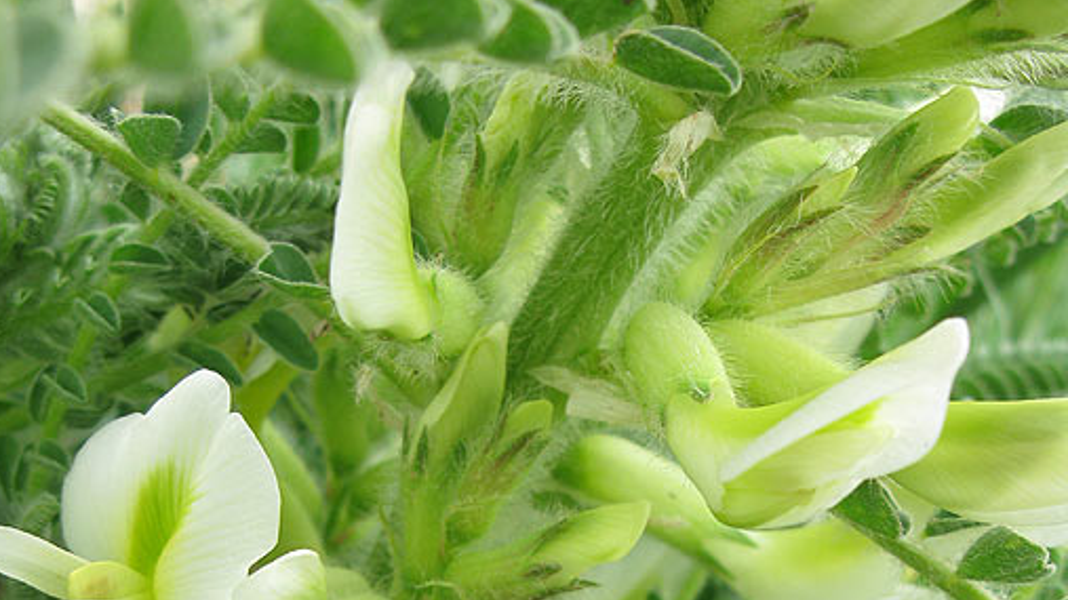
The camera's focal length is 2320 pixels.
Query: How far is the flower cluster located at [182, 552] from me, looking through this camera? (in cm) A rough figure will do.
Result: 15cm.
